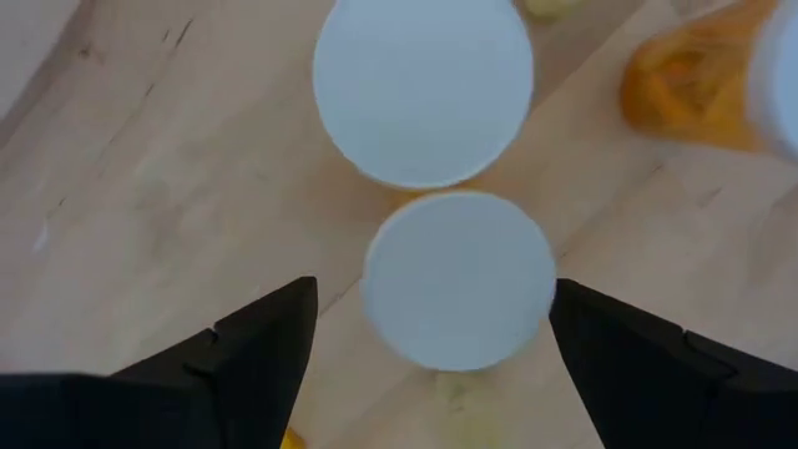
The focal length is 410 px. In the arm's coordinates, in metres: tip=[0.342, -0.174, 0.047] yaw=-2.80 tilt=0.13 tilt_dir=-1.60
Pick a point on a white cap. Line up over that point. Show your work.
White cap: pixel (458, 282)
Where the gripper would land: (439, 298)
Gap right in the picture ≈ 0.003 m
Gap up in the picture ≈ 0.008 m
Picture right, in the arm's axes = (cos(yaw), sin(yaw)) = (cos(-2.80), sin(-2.80)) = (-0.942, -0.335)
Picture up, in the arm's axes = (-sin(yaw), cos(yaw)) = (0.335, -0.942)
Move = gap right * picture right + gap up * picture up = 0.003 * (-0.942, -0.335) + 0.008 * (0.335, -0.942) = (0.000, -0.009) m
New position = tip + move = (0.342, -0.174) + (0.000, -0.009) = (0.342, -0.183) m
Distance to move = sqrt(0.000^2 + (-0.009)^2) = 0.009 m
Already lined up (within 0.02 m)? 0.009 < 0.02, so yes
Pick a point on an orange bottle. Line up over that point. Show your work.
Orange bottle: pixel (711, 79)
Where the gripper would land: (439, 298)
Gap right in the picture ≈ 0.070 m
Gap up in the picture ≈ 0.058 m
Picture right, in the arm's axes = (cos(yaw), sin(yaw)) = (cos(-2.80), sin(-2.80)) = (-0.942, -0.335)
Picture up, in the arm's axes = (-sin(yaw), cos(yaw)) = (0.335, -0.942)
Move = gap right * picture right + gap up * picture up = 0.070 * (-0.942, -0.335) + 0.058 * (0.335, -0.942) = (-0.047, -0.078) m
New position = tip + move = (0.342, -0.174) + (-0.047, -0.078) = (0.295, -0.252) m
Distance to move = sqrt((-0.047)^2 + (-0.078)^2) = 0.091 m
Already lined up (within 0.02 m)? 0.091 >= 0.02, so no
